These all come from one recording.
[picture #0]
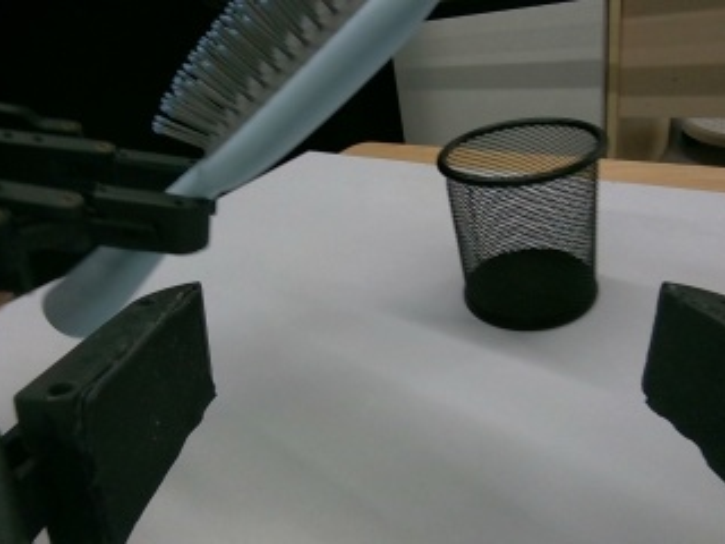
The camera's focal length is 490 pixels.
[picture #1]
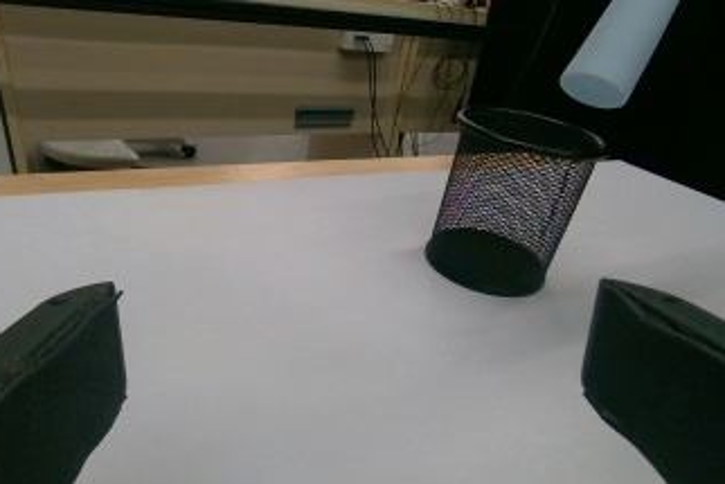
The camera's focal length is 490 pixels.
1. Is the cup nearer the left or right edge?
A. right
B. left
A
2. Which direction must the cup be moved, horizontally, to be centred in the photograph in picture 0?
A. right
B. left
B
